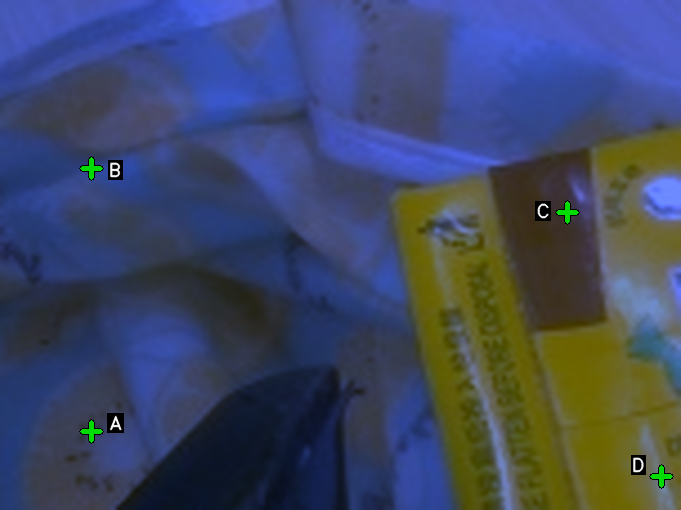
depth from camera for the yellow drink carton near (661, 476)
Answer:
3.3 inches.
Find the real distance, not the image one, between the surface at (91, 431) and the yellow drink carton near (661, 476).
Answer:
6.7 inches.
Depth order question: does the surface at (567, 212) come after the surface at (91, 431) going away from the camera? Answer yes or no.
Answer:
No.
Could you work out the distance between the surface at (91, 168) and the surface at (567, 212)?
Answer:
4.8 inches.
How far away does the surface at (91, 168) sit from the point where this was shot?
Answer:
8.1 inches.
